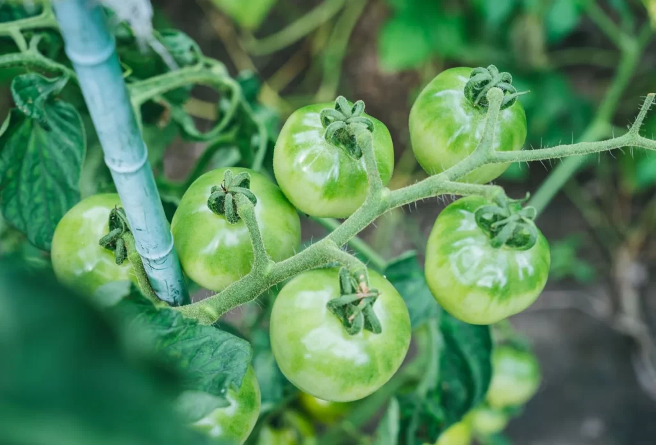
1. is the green leaf @ (188, 345) further away than 25 centimetres from cam
A. Yes B. No
A
2. Assess if the green tomato @ (330, 342) is at a larger distance from the camera than pixel (21, 210).
A. No B. Yes
A
3. Does pixel (93, 11) appear deeper in the image than pixel (166, 344)?
A. No B. Yes
A
